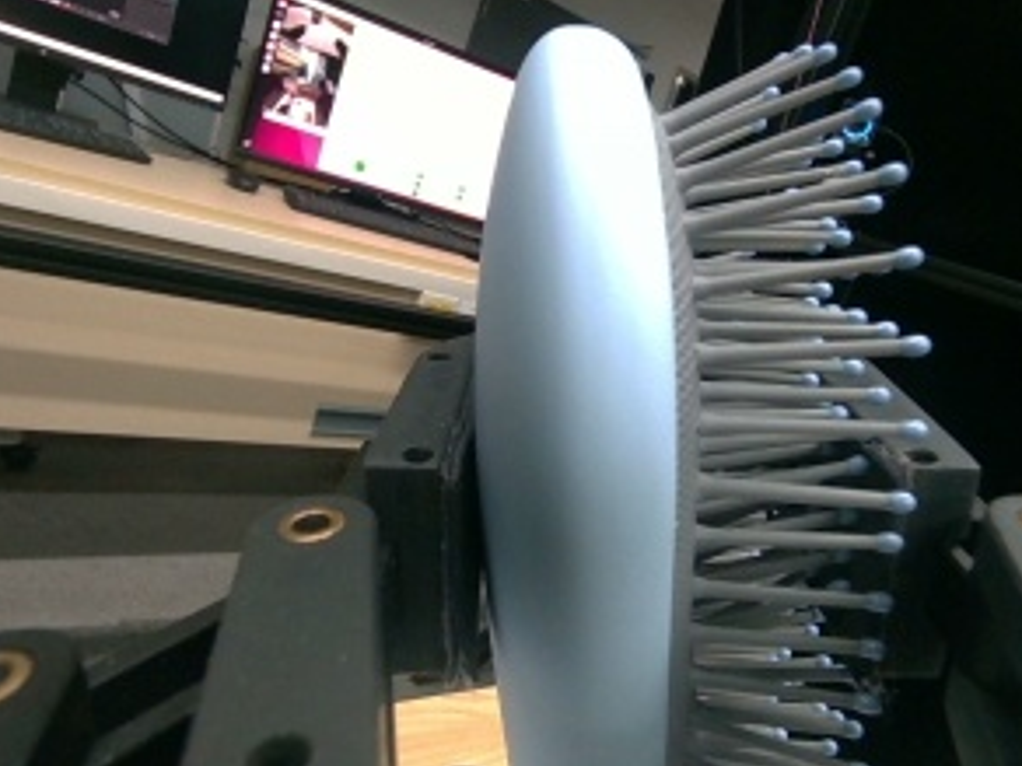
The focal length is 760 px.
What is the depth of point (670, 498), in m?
0.070
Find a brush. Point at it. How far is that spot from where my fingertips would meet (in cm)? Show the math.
Where the fingertips would meet: pixel (623, 403), depth ≈ 11.4 cm
Brush: pixel (642, 508), depth ≈ 6.9 cm
Forward = object depth − fingertip depth = 6.9 − 11.4 = -4.5 cm
Right of the fingertips ≈ -0.2 cm
Down from the fingertips ≈ 0.7 cm
Distance = √(forward² + right² + down²) = √((-4.5)² + (-0.2)² + 0.7²) = 4.6 cm
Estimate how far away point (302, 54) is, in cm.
149.6
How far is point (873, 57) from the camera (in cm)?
135.3
